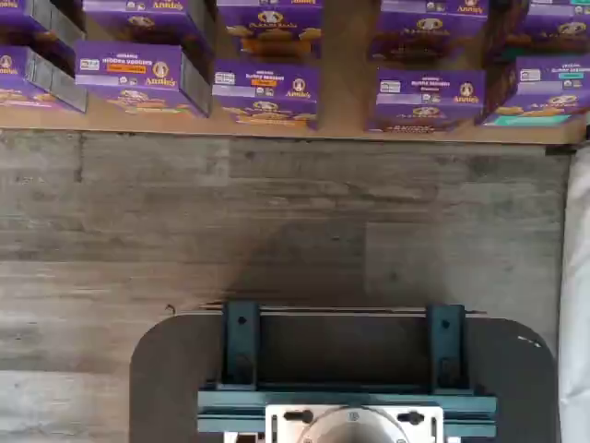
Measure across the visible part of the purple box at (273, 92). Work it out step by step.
Actual size ≈ 13.7 cm
Edges: (213, 88), (317, 96)
Apparent size = sqrt((317 - 213)^2 + (96 - 88)^2) = 104 px
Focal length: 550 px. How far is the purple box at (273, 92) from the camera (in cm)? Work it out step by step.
Depth = focal length * actual size / apparent size = 550 * 13.7 / 104 = 72.5 cm
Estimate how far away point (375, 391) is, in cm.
61.6
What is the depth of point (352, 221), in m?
0.996
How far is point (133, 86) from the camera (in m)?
0.733
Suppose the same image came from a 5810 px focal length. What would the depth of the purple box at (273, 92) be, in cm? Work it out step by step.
Depth = focal length * actual size / apparent size = 5810 * 13.7 / 104 = 765.4 cm
